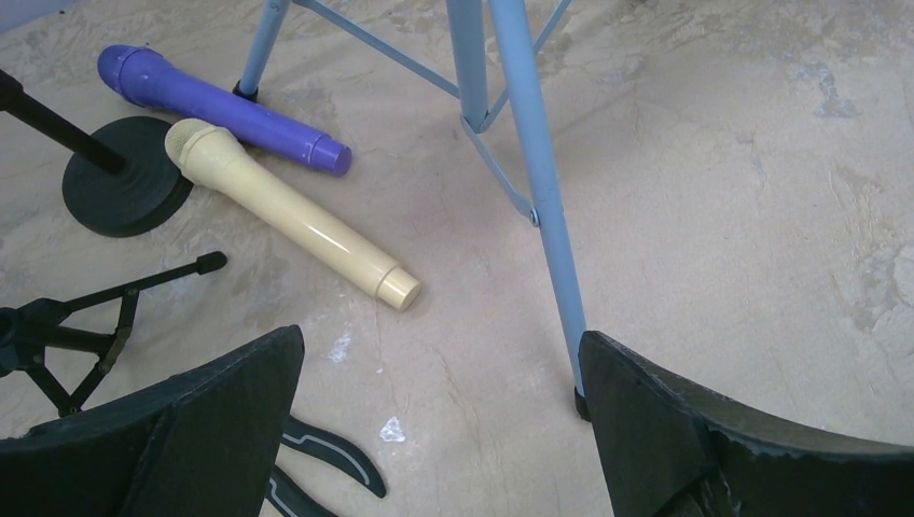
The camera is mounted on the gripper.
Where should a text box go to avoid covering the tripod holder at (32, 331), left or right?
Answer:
right
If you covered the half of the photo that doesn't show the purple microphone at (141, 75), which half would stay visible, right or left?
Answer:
left
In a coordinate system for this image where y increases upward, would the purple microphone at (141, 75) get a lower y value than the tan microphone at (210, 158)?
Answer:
no
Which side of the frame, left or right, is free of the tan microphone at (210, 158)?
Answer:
right
